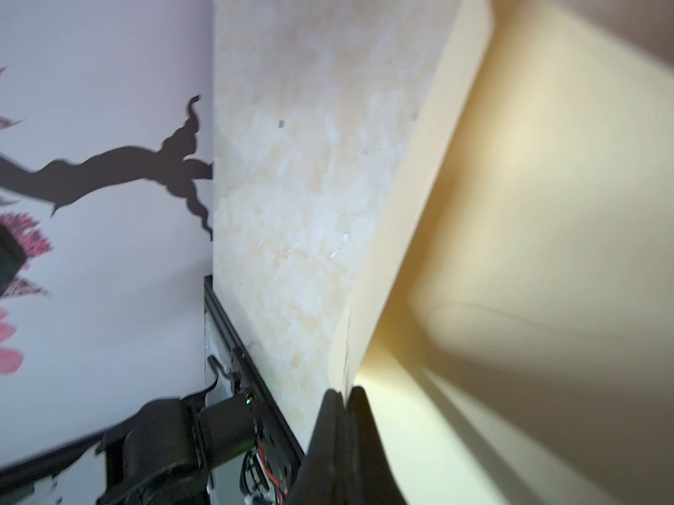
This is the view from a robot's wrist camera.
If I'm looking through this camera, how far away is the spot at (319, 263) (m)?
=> 0.243 m
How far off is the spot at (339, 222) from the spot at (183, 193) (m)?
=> 0.442 m
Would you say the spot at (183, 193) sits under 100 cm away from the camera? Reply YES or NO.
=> YES
